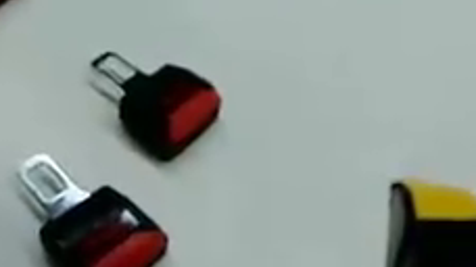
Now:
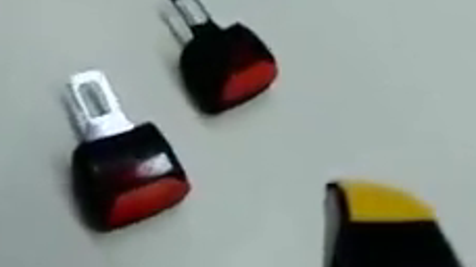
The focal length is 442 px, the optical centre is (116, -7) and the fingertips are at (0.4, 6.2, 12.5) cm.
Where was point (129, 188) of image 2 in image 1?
[105, 254]
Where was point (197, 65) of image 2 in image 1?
[137, 118]
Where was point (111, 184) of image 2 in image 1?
[86, 255]
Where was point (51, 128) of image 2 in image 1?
[12, 218]
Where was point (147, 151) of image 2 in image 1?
[111, 213]
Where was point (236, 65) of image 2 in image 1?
[176, 106]
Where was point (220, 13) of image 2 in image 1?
[146, 63]
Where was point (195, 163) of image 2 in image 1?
[163, 212]
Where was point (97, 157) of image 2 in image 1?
[63, 233]
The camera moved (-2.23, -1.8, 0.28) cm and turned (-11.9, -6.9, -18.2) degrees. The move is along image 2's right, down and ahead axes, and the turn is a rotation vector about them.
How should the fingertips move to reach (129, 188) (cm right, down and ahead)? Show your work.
Match in image 1: (105, 254)
Lens distortion: too large to triangulate
Estimated depth: about 19.9 cm
Right of the camera: about 0.6 cm
Down from the camera: about 9.5 cm
Offset = (right, down, depth) - fingertips = (0.6, 9.5, 19.9) - (0.4, 6.2, 12.5) = (0.2, 3.3, 7.4) cm
Would the fingertips close on that exact spot? no
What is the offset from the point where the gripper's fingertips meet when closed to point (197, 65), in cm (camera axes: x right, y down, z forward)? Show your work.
Match in image 1: (137, 118)
Lens distortion: too large to triangulate
Estimated depth: about 26.4 cm
Right of the camera = (x - centre x) * depth / focal length = (197 - 116) * 26.4 / 442 = 4.8 cm
Down from the camera = (y - centre y) * depth / focal length = (65 - (-7)) * 26.4 / 442 = 4.3 cm
Offset = (right, down, depth) - fingertips = (4.8, 4.3, 26.4) - (0.4, 6.2, 12.5) = (4.4, -1.9, 13.9) cm
Would the fingertips close on that exact spot? no
